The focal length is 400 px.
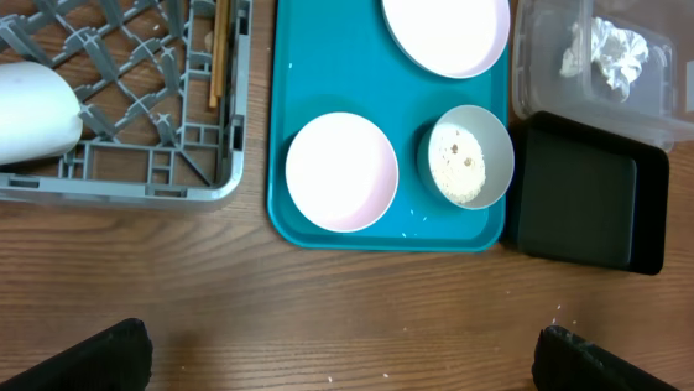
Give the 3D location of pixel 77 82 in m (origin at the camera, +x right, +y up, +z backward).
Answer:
(-0.249, 0.105, -0.367)

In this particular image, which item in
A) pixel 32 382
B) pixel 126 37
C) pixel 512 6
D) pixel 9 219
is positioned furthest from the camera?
pixel 512 6

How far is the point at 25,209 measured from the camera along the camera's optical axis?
1.148 feet

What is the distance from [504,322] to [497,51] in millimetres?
352

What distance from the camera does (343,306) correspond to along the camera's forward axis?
0.45 metres

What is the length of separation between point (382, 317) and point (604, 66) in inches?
18.55

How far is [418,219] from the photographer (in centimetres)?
48.5

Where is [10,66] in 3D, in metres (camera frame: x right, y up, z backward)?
(-0.247, 0.095, -0.291)

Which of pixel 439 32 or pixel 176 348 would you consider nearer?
pixel 176 348

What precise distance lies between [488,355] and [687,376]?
15.69 inches

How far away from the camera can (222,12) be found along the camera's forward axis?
39.6 cm

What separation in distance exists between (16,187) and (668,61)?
0.87m

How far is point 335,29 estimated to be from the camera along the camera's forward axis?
0.46m

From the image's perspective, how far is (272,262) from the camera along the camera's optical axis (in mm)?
424

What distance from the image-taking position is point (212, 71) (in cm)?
39.6

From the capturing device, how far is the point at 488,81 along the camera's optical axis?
0.53 m

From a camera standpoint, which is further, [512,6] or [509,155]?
[512,6]

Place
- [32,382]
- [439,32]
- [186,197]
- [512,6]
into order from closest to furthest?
[32,382] < [186,197] < [439,32] < [512,6]

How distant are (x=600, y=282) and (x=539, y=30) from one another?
0.37 meters

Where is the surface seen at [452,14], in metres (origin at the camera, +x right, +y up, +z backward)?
(0.133, 0.230, -0.511)

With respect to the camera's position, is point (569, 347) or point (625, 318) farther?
point (625, 318)

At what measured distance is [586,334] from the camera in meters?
0.57
